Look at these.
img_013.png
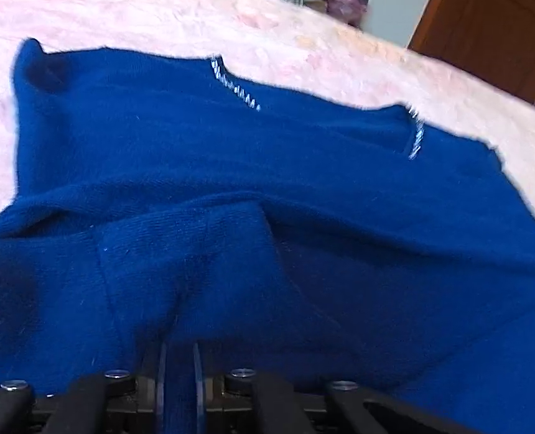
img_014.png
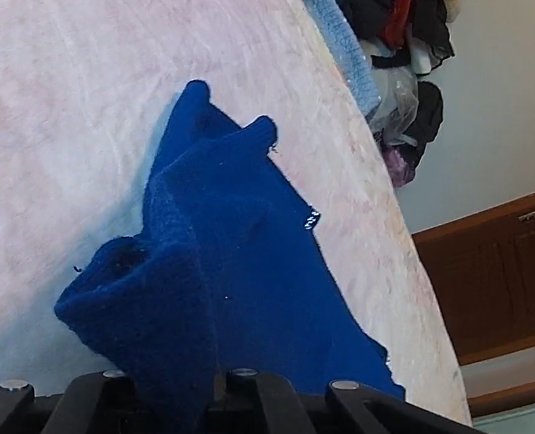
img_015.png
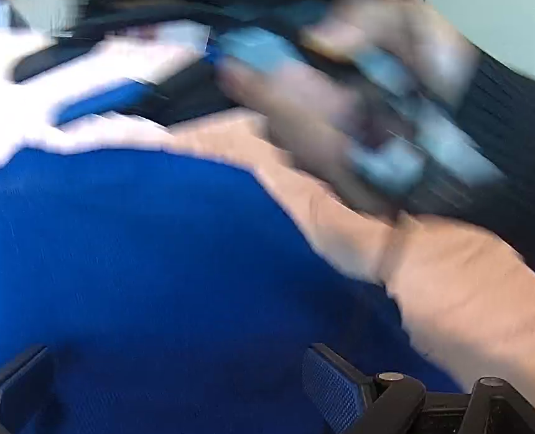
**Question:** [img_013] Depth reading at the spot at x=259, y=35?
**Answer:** 445 mm

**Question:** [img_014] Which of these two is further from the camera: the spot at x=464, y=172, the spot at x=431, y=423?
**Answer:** the spot at x=464, y=172

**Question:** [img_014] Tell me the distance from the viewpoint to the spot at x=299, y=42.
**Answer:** 570 mm

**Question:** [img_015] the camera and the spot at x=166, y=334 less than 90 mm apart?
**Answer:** nope

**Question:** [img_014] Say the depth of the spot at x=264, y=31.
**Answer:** 468 mm

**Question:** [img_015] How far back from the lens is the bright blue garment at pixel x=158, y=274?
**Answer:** 198 mm

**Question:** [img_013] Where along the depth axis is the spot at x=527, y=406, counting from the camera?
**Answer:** 210 mm

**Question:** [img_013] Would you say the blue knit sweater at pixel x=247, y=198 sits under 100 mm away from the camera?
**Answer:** nope

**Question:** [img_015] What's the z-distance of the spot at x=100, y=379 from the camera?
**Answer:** 153 mm

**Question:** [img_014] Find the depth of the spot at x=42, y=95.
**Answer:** 192 mm

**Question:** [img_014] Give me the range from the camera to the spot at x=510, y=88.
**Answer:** 2048 mm

